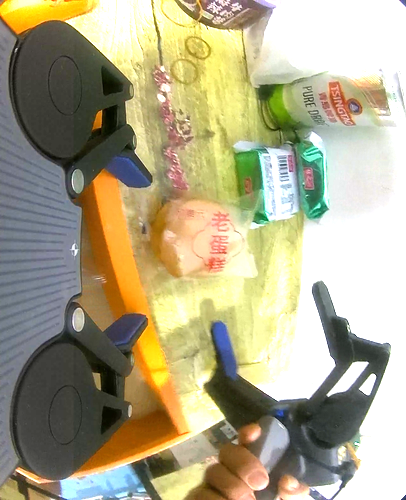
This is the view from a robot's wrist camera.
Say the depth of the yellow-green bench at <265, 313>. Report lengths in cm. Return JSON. {"estimate_cm": 32.7}
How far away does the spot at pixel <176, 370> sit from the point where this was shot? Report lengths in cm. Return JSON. {"estimate_cm": 26.5}
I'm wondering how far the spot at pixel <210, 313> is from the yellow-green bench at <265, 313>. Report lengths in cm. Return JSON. {"estimate_cm": 10.3}
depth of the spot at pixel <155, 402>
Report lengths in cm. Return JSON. {"estimate_cm": 26.0}
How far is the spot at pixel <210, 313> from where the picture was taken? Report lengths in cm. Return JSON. {"estimate_cm": 27.0}
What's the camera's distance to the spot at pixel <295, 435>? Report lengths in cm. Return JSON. {"estimate_cm": 11.4}
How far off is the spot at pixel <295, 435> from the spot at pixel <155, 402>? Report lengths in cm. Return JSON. {"estimate_cm": 20.6}
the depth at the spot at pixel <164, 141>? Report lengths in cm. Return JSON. {"estimate_cm": 19.2}
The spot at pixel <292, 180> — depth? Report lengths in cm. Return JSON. {"estimate_cm": 23.9}
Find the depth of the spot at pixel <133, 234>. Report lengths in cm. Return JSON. {"estimate_cm": 20.0}
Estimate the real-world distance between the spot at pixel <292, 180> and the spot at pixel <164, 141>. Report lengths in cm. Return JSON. {"estimate_cm": 14.4}
